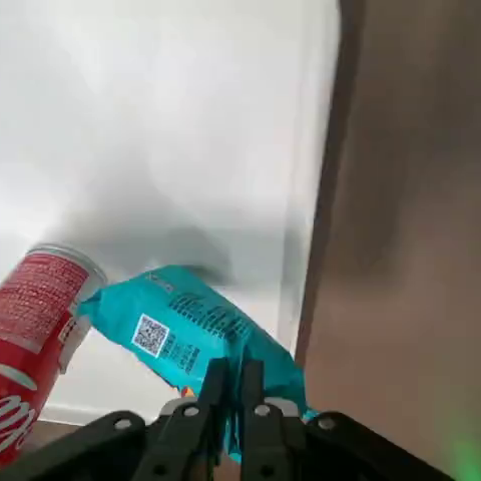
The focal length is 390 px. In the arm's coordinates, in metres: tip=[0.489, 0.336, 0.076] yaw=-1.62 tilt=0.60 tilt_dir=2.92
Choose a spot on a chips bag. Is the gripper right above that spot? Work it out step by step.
Chips bag: pixel (192, 325)
Where the gripper would land: (259, 252)
Gap right in the picture ≈ -0.021 m
Gap up in the picture ≈ 0.014 m (as if seen from straight overhead; perspective puts the point's pixel below the landing spot)
Picture right, in the arm's axes = (cos(yaw), sin(yaw)) = (cos(-1.62), sin(-1.62)) = (-0.049, -0.999)
Picture up, in the arm's axes = (-sin(yaw), cos(yaw)) = (0.999, -0.049)
Move = gap right × picture right + gap up × picture up = -0.021 × (-0.049, -0.999) + 0.014 × (0.999, -0.049) = (0.015, 0.020) m
New position = tip + move = (0.489, 0.336) + (0.015, 0.020) = (0.504, 0.356) m
Distance to move = √(0.015² + 0.020²) = 0.025 m
Lined up (within 0.02 m)? 0.025 ≥ 0.02, so no
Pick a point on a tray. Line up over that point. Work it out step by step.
Tray: pixel (138, 109)
Where the gripper would land: (259, 252)
Gap right in the picture ≈ -0.052 m
Gap up in the picture ≈ 0.080 m
Picture right, in the arm's axes = (cos(yaw), sin(yaw)) = (cos(-1.62), sin(-1.62)) = (-0.049, -0.999)
Picture up, in the arm's axes = (-sin(yaw), cos(yaw)) = (0.999, -0.049)
Move = gap right × picture right + gap up × picture up = -0.052 × (-0.049, -0.999) + 0.080 × (0.999, -0.049) = (0.082, 0.048) m
New position = tip + move = (0.489, 0.336) + (0.082, 0.048) = (0.571, 0.384) m
Distance to move = √(0.082² + 0.048²) = 0.095 m
Lined up to begin with (within 0.02 m)? 0.095 ≥ 0.02, so no
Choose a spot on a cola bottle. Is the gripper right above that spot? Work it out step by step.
Cola bottle: pixel (6, 342)
Where the gripper would land: (259, 252)
Gap right in the picture ≈ -0.111 m
Gap up in the picture ≈ -0.007 m
Picture right, in the arm's axes = (cos(yaw), sin(yaw)) = (cos(-1.62), sin(-1.62)) = (-0.049, -0.999)
Picture up, in the arm's axes = (-sin(yaw), cos(yaw)) = (0.999, -0.049)
Move = gap right × picture right + gap up × picture up = -0.111 × (-0.049, -0.999) + (-0.007) × (0.999, -0.049) = (-0.002, 0.111) m
New position = tip + move = (0.489, 0.336) + (-0.002, 0.111) = (0.487, 0.447) m
Distance to move = √((-0.002)² + 0.111²) = 0.111 m
Lined up (within 0.02 m)? 0.111 ≥ 0.02, so no
